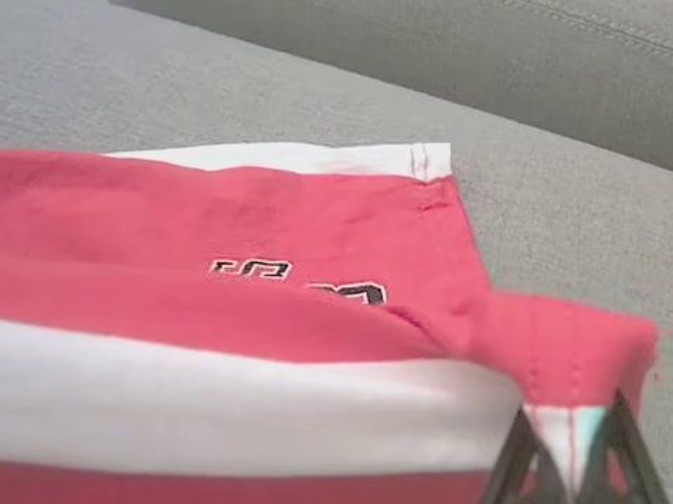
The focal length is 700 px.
distance camera the spot at (58, 96)
[centimetres] Return JSON.
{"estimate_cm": 34.8}
Compared with the spot at (323, 113), is the spot at (34, 425) farther from the camera? Return JSON.
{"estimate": false}
How far back from the lens is the spot at (323, 0)? [centimetres] Return JSON.
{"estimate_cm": 53.2}
how far past the spot at (536, 279) is the spot at (143, 123), depth-wise
[centimetres] Return JSON.
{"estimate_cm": 5.9}
